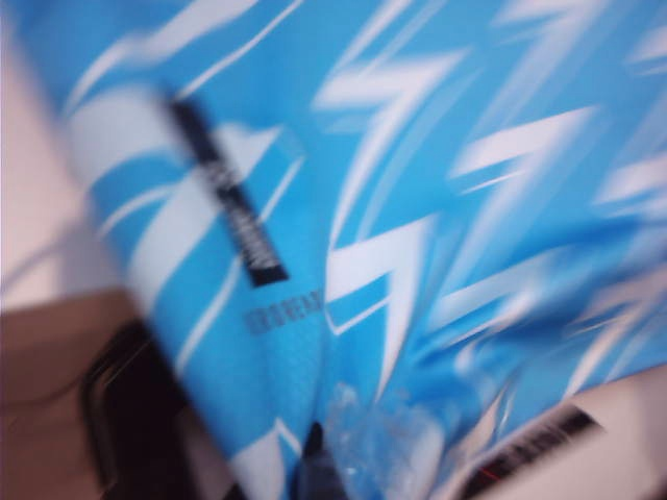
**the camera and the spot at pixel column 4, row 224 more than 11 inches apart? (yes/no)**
no

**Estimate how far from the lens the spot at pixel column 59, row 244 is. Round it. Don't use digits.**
seven inches

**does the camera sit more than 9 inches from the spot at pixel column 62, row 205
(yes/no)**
no

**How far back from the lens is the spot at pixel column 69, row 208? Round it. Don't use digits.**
seven inches

